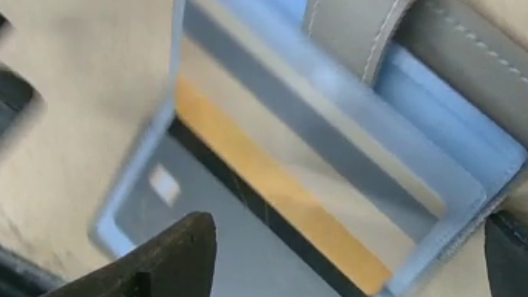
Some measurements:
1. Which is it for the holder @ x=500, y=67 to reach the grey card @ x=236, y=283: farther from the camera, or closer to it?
farther
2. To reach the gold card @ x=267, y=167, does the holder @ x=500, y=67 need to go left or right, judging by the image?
left
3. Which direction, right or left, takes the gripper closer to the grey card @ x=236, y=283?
left
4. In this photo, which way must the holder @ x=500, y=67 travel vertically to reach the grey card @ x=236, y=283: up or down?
down
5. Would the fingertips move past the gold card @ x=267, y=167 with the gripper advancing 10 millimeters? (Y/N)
N
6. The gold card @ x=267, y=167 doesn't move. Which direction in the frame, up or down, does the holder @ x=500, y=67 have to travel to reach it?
down
